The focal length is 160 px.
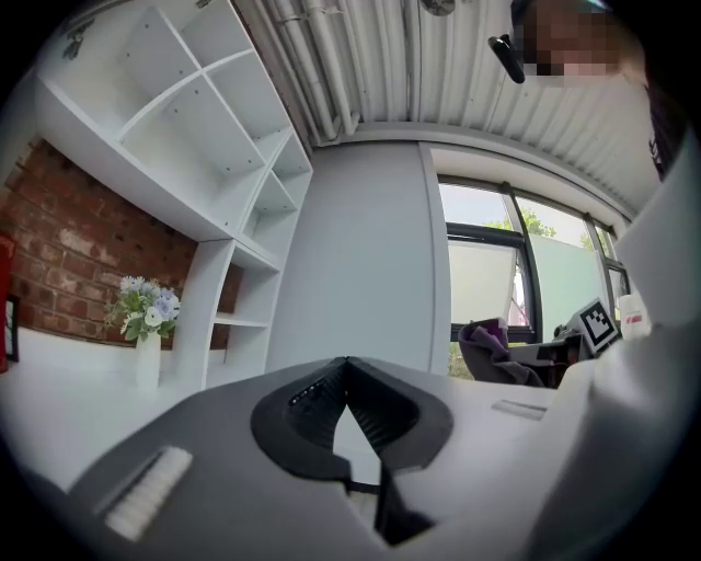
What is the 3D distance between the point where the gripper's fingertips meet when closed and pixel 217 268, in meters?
0.527

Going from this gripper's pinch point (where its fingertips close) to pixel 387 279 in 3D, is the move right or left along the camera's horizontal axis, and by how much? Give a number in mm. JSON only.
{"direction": "right", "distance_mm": 218}

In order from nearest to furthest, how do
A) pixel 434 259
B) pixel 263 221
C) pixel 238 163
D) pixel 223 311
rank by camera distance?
pixel 238 163
pixel 223 311
pixel 263 221
pixel 434 259

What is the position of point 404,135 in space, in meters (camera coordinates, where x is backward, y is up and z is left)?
(-1.216, 1.350, -0.530)

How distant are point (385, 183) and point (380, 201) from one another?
19.2 cm

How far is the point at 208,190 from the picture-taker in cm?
50.5

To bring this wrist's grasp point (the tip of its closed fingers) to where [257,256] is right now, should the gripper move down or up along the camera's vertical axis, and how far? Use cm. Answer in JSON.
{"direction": "up", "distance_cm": 13.5}

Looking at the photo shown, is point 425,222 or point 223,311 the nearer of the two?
point 223,311

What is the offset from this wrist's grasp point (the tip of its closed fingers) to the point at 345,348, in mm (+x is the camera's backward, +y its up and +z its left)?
(-755, -330, 22)

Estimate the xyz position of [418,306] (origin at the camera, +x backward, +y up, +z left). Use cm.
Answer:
(-86.8, -15.1, -39.2)

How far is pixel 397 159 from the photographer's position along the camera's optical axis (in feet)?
4.061

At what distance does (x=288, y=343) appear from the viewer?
93.4cm

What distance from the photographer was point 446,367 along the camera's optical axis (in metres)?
0.742

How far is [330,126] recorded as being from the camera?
3.495ft

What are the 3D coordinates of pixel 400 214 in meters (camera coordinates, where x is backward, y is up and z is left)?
(-1.059, 0.444, -0.356)

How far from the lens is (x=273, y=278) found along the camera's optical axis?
693 millimetres

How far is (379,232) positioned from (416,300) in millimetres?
486

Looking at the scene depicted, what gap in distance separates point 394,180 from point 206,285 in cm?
135.5

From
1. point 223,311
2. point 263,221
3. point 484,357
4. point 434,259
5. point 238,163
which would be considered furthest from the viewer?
point 434,259

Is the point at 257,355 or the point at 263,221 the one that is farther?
the point at 263,221

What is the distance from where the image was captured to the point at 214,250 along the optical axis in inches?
18.11

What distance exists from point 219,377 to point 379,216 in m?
1.237

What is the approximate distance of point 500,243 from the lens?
1.184 metres

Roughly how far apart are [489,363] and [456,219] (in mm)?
1550

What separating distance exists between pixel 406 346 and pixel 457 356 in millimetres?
635

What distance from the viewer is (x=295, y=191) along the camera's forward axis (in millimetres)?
848

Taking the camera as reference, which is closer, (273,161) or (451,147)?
(273,161)
